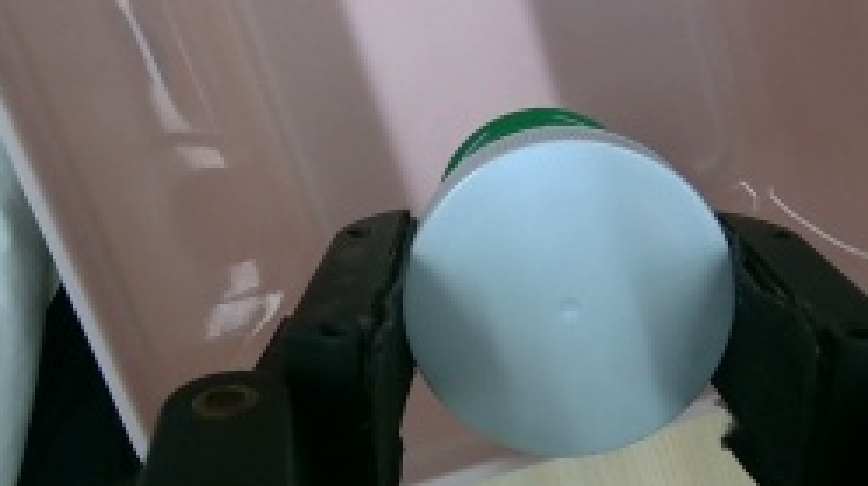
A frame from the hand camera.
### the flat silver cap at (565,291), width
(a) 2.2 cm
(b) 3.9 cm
b

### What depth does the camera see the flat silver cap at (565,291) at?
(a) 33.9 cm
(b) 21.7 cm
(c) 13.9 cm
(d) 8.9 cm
d

